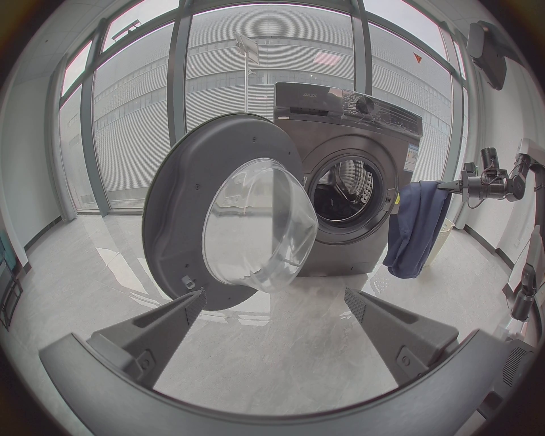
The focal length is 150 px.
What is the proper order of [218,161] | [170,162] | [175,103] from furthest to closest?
[175,103], [218,161], [170,162]

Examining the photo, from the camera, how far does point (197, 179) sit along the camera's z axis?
0.180 metres

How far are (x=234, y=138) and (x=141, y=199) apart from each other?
1808 millimetres

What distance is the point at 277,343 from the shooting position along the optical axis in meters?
0.458

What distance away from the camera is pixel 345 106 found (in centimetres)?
36.4

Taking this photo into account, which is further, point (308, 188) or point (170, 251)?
point (308, 188)

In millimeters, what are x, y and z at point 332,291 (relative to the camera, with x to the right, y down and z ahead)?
(304, 377, 664)

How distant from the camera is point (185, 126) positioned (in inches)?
39.76

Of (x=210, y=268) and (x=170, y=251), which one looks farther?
(x=210, y=268)

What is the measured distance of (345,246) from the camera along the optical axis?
63.2 cm

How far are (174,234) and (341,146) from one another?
1.711 feet

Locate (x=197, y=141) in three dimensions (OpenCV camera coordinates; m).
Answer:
(-0.099, -0.099, 0.169)

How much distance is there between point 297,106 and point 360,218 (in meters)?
0.513

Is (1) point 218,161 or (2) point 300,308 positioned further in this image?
(2) point 300,308

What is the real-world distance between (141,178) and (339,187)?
72.97 inches

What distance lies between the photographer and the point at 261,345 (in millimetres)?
448

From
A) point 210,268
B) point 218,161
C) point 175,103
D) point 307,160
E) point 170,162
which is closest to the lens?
point 170,162

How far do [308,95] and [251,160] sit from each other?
12.71 inches

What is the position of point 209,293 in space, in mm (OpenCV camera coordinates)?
(-123, 149, 258)

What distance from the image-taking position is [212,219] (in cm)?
22.1

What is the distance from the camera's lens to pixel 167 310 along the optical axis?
61mm

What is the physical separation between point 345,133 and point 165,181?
0.505m

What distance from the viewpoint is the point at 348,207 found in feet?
2.214
